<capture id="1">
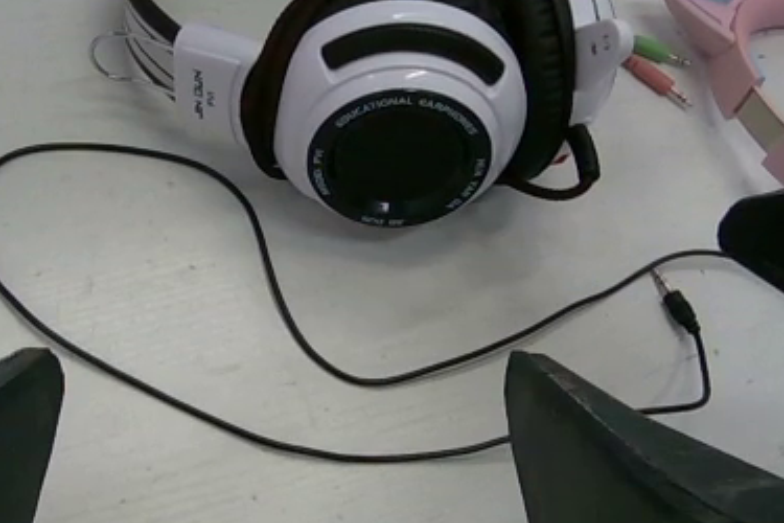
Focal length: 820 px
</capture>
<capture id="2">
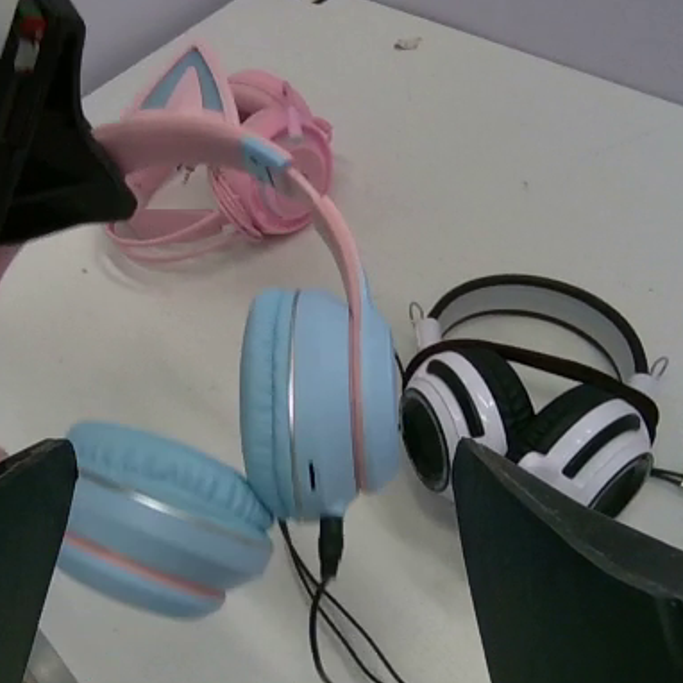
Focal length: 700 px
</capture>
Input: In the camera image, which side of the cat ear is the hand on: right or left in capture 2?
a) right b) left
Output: a) right
